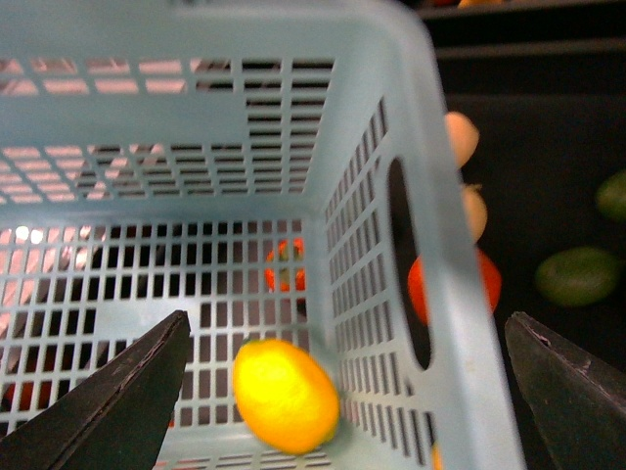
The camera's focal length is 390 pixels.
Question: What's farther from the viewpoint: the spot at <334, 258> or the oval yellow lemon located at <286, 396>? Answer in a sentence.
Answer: The spot at <334, 258>, it's more distant.

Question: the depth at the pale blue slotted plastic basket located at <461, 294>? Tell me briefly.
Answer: Roughly 0.152 m from the viewpoint.

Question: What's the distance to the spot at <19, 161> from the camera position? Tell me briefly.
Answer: 0.272 m, roughly.

